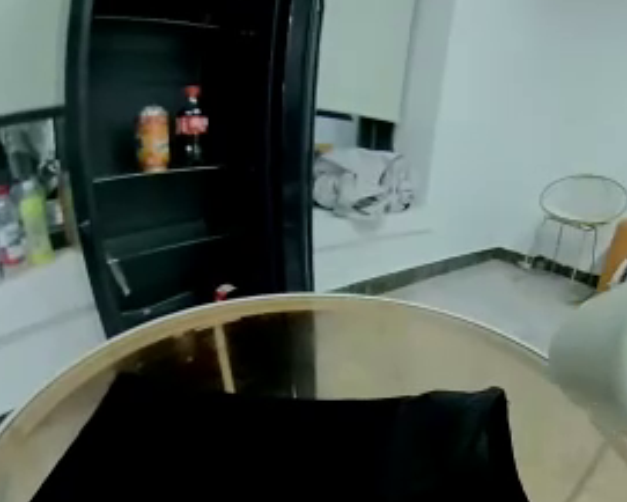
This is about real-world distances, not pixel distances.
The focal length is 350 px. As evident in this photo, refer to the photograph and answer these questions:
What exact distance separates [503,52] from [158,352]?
2.12m

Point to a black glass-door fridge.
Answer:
[183, 105]

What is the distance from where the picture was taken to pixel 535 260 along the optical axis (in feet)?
7.02

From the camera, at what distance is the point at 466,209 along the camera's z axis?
1915mm

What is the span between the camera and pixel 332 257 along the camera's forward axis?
142.1 centimetres

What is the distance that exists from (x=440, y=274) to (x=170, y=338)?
173.9 centimetres

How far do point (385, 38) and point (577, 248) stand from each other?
1.73m

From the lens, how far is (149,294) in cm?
91.2

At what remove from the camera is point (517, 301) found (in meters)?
1.60

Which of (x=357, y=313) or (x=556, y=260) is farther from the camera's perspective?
(x=556, y=260)

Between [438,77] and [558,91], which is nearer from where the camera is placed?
[438,77]

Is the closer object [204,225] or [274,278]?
[274,278]

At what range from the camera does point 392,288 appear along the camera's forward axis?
1702 mm

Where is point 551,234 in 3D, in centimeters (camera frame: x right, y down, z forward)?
(157.2, -18.9, 203.6)

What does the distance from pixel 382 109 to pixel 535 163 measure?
120.9 cm

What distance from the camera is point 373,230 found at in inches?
60.06

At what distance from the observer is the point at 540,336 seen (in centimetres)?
125.4

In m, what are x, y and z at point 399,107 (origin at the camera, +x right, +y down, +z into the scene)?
(0.374, -0.711, 1.699)
